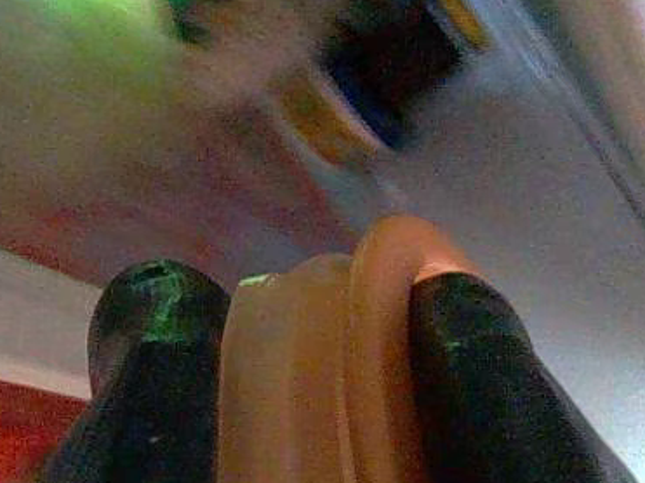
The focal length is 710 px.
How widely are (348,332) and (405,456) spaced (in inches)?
0.64

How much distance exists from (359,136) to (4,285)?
1.086ft

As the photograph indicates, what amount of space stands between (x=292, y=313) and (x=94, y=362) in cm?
3.5

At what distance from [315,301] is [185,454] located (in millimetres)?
32

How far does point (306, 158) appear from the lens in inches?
18.72

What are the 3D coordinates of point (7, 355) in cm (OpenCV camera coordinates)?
(-7.4, 2.7, 15.9)

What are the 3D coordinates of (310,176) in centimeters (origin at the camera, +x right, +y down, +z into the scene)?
(-0.9, -4.2, 46.6)

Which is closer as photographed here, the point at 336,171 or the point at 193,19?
the point at 193,19

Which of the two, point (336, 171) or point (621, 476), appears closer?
point (621, 476)

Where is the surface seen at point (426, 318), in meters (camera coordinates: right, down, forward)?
(0.012, 0.009, 0.084)

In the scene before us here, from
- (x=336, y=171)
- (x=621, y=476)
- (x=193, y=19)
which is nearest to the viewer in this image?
(x=621, y=476)

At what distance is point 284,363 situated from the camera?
81mm

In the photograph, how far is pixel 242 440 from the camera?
75mm

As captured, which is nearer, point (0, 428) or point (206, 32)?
point (0, 428)

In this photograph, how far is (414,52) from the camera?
1.582 ft

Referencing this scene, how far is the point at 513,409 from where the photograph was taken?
65 mm

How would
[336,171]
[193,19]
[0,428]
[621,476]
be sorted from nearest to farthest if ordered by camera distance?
[621,476] → [0,428] → [193,19] → [336,171]

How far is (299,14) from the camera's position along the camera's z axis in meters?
0.401

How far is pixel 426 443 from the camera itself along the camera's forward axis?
7.3 centimetres

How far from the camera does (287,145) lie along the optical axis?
0.465 m

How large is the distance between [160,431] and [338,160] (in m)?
0.436

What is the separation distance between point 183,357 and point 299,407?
0.014m

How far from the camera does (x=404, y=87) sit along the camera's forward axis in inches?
19.27
